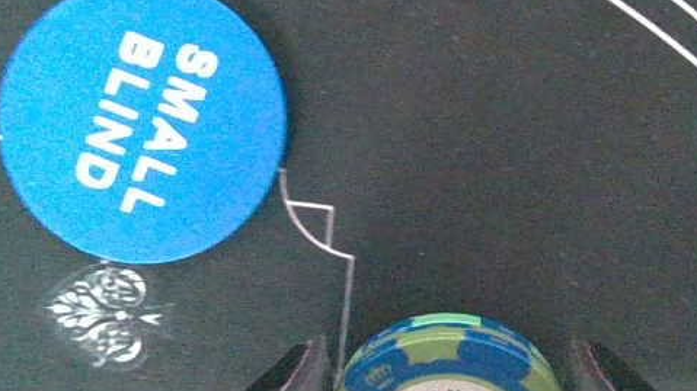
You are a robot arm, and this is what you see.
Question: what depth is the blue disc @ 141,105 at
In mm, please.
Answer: 97 millimetres

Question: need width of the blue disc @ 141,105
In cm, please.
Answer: 4.9 centimetres

